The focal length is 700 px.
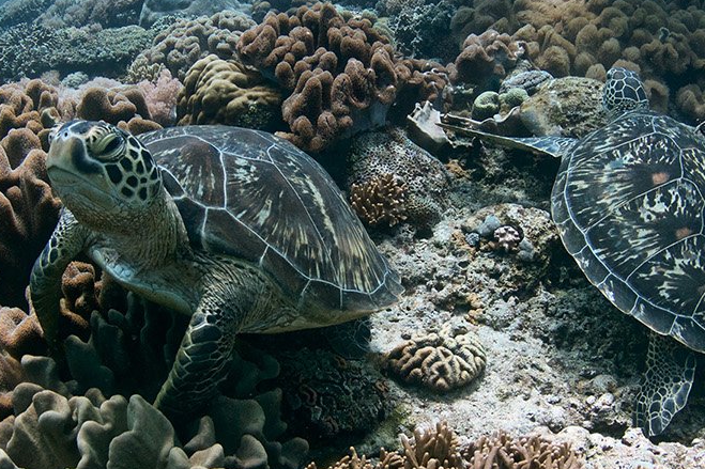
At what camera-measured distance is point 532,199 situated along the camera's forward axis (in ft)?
19.5

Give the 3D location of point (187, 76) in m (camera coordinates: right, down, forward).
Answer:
(-1.51, -1.45, 6.39)

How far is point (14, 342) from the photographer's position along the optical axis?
3752mm

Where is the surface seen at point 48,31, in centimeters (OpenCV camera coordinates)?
(-519, -348, 1195)

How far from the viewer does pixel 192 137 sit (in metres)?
4.27

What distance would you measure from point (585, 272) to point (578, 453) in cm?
147

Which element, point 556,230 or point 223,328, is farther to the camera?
point 556,230

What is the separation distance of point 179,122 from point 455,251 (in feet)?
8.90

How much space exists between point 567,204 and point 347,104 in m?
1.94

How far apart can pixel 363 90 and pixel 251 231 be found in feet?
7.94

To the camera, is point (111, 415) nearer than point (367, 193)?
Yes

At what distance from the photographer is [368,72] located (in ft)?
19.1

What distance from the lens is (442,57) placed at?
8.80 m

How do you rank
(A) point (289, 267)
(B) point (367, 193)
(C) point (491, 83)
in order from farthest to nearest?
(C) point (491, 83)
(B) point (367, 193)
(A) point (289, 267)

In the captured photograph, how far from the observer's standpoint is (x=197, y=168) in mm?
3980

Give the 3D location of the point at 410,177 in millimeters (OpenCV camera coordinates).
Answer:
(486, -479, 5830)

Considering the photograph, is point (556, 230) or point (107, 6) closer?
point (556, 230)

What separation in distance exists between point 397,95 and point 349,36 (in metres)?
0.66

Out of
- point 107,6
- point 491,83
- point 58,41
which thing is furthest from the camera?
point 107,6

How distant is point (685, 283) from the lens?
4696 mm

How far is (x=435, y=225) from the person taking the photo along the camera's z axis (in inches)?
226

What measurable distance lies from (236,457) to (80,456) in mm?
675

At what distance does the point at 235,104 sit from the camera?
18.9 feet
